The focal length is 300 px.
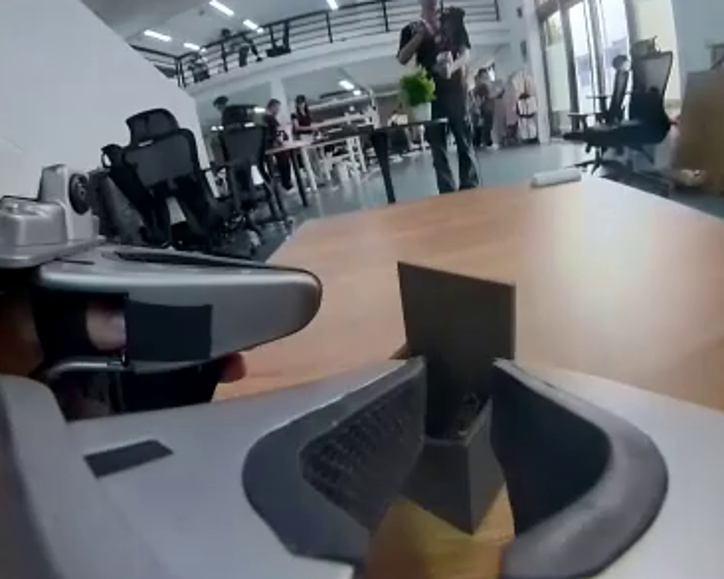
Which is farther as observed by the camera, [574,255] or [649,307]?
[574,255]

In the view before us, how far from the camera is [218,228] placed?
1866 millimetres

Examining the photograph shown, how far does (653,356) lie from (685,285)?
6.23 inches

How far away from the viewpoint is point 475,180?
6.413ft

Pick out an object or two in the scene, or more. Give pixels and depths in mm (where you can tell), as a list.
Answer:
- person (440, 76)
- holder (455, 313): 177 mm

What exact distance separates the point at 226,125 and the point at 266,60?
410.4cm

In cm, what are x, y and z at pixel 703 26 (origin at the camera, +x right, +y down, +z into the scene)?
(242.0, -188.2, 67.1)

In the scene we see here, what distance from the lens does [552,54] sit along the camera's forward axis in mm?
3107

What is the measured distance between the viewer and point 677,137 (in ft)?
4.19

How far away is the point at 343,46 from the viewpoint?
444.5cm

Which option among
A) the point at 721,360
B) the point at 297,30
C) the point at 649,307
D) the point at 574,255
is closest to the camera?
the point at 721,360

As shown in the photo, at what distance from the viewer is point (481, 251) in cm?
53.1

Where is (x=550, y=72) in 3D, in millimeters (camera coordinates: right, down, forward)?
(2923, -3526, 3336)

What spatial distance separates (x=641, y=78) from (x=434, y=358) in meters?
2.64

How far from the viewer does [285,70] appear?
15.972 feet

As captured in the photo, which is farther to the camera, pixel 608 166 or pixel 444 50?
pixel 608 166

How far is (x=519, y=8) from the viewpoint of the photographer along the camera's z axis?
3159 millimetres

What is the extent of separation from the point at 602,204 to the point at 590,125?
1.98m
